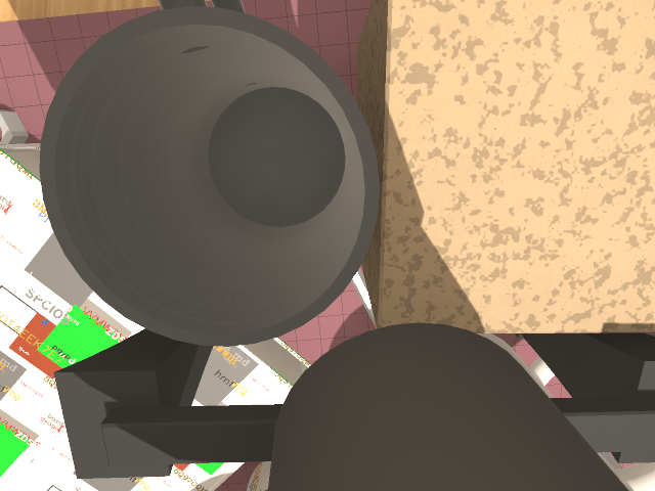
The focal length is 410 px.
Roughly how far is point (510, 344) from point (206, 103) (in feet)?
0.615

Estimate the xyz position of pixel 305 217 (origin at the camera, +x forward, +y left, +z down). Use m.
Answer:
(0.195, 0.010, -0.013)

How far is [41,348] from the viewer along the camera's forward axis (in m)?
0.185

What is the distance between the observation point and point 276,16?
6.92 inches

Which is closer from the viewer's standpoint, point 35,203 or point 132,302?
point 132,302

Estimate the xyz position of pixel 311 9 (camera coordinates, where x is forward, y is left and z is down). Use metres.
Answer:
(0.175, 0.007, -0.101)

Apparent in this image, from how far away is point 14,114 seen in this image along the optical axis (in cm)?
18.5

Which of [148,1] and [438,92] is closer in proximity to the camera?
[438,92]

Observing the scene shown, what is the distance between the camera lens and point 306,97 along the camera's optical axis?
0.181 meters

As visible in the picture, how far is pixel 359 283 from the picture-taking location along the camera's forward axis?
202 millimetres

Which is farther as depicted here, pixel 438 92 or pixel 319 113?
pixel 319 113

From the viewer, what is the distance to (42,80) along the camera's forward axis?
7.20 inches

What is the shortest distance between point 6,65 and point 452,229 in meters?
0.205

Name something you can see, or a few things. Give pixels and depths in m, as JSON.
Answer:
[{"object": "mug", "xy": [209, 175], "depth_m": 0.187}, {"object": "box", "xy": [512, 164], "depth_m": 0.094}]

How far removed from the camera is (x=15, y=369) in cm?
18.8

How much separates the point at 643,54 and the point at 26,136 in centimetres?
22.8

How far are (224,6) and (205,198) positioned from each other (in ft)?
0.234

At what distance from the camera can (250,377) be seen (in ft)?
0.620
